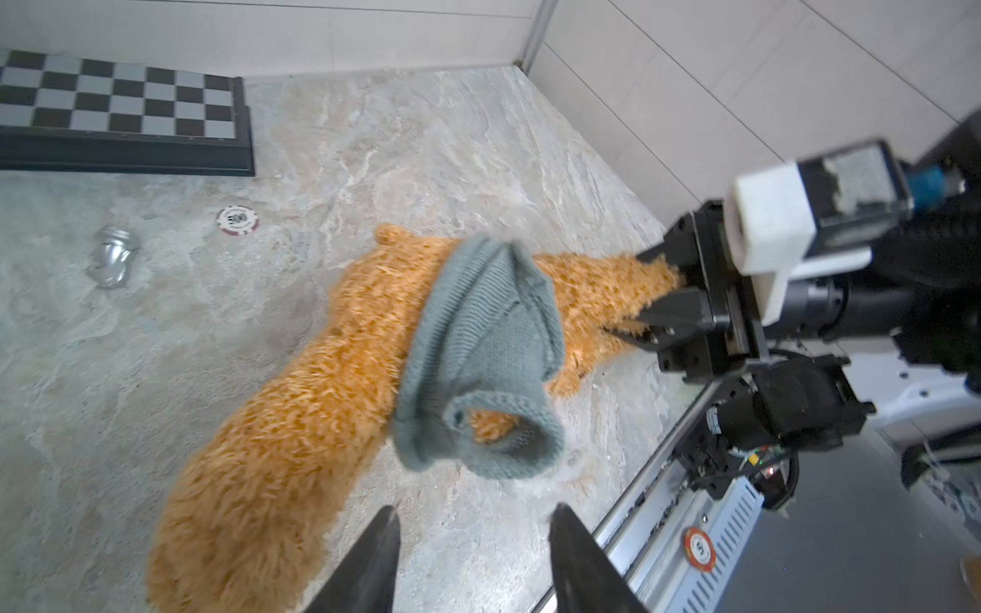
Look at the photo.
> If you had to point to where the teddy bear is, would you point right or left of centre?
Left
> Relative to the teddy bear, is steering to the left a move away from or toward it?
Toward
